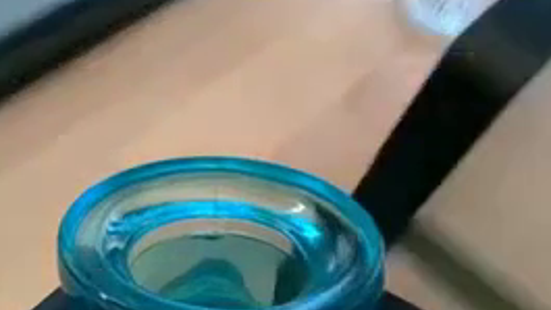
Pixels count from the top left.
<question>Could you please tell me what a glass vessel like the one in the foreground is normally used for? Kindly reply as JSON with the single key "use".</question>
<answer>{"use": "holding things such as flowers or liquid"}</answer>
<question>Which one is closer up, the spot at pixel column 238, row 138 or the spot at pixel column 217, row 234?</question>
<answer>The spot at pixel column 217, row 234 sits closer.</answer>
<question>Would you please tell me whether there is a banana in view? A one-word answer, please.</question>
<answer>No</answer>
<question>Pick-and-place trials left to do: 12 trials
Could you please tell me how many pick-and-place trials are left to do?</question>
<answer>12 trials</answer>
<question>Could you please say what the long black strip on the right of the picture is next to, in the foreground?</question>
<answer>The blue glass rim</answer>
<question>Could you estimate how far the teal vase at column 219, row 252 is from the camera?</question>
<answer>Depth: 105 millimeters.</answer>
